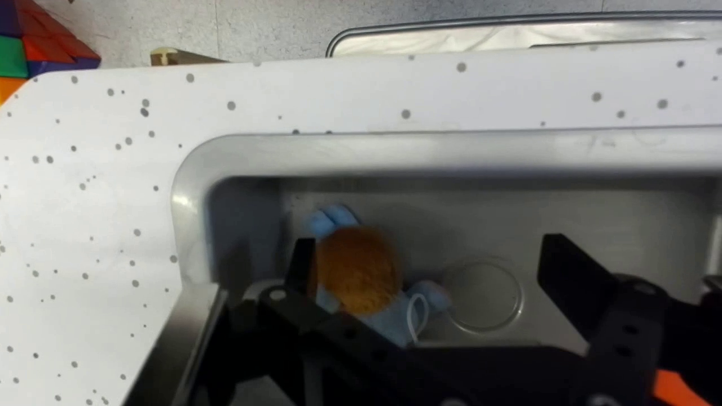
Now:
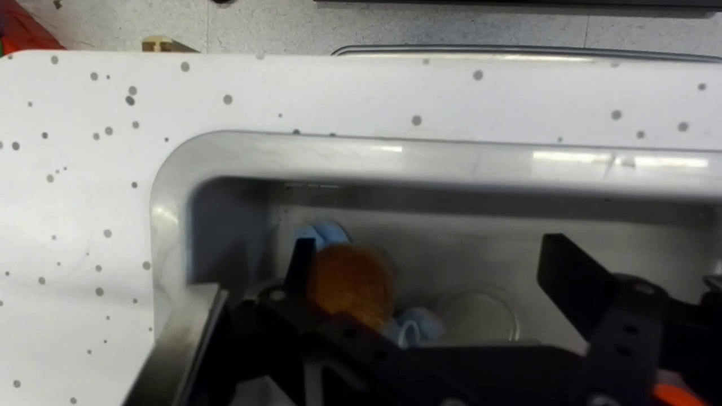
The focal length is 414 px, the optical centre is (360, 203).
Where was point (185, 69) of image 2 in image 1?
[190, 80]
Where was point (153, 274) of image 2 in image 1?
[180, 266]
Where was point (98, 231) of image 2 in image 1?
[129, 231]
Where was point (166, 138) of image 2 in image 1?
[179, 145]
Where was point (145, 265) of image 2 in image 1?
[172, 258]
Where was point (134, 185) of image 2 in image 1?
[156, 188]
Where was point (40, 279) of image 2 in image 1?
[84, 275]
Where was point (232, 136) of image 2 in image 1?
[238, 139]
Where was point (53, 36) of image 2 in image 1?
[70, 31]
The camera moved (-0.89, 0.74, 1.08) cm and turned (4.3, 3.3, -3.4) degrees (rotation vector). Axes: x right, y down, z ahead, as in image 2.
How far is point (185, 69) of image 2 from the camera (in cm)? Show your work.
Match in image 1: (190, 80)
Lens distortion: small
Without the rotation = (190, 80) rotated by (-4.3, -3.3, 3.4) degrees = (172, 100)
Disparity in y = 100 - 69 = 31 px
Pixels from centre = 100 - 203 = -103 px
Depth = (focal length * move down - pixels from centre * move ahead) / disparity = (414 * 0.74 - (-103) * 1.08) / 31 = (306.36 - (-111.24)) / 31 = 417.6 / 31 = 13.5 cm
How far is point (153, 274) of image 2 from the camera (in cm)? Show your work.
Match in image 1: (180, 266)
Lens distortion: small
Without the rotation = (180, 266) rotated by (-4.3, -3.3, 3.4) degrees = (144, 288)
Disparity in y = 288 - 274 = 14 px
Pixels from centre = 288 - 203 = 85 px
Depth = (focal length * move down - pixels from centre * move ahead) / disparity = (414 * 0.74 - 85 * 1.08) / 14 = (306.36 - 91.8) / 14 = 214.56 / 14 = 15.3 cm
